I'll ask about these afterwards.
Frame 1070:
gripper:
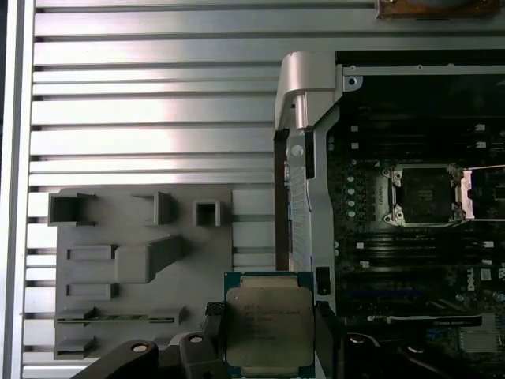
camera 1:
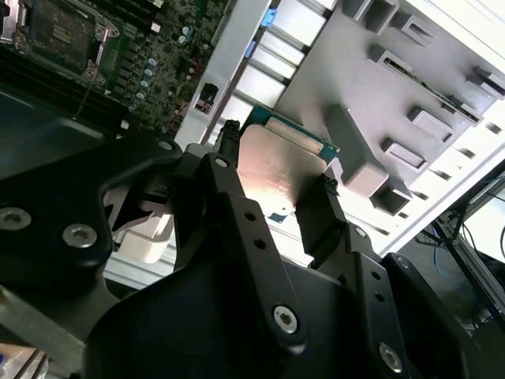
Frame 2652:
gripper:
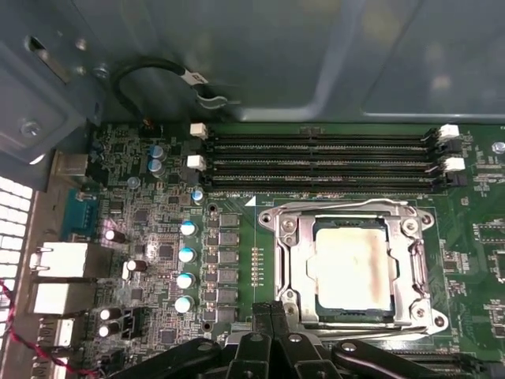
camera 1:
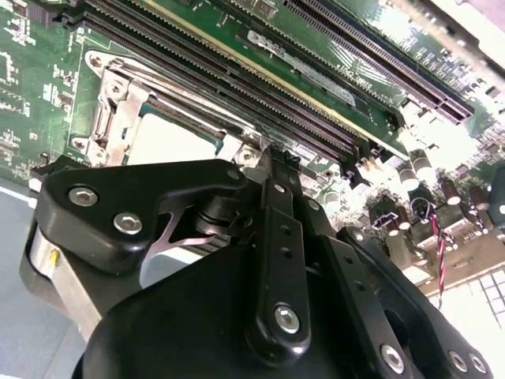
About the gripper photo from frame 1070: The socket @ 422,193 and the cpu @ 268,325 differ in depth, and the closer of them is the cpu.
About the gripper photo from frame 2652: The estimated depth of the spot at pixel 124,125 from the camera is 20.4 cm.
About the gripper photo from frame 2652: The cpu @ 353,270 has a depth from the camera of 16.9 cm.
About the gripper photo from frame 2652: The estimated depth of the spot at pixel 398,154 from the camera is 19.2 cm.
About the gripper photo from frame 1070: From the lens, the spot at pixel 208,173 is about 39.8 cm away.
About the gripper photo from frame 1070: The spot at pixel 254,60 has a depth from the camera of 40.7 cm.
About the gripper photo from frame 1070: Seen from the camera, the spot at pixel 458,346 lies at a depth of 36.1 cm.
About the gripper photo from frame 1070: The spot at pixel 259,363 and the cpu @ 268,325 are 1.8 cm apart.
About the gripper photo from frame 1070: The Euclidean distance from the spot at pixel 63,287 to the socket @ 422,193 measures 44.6 cm.
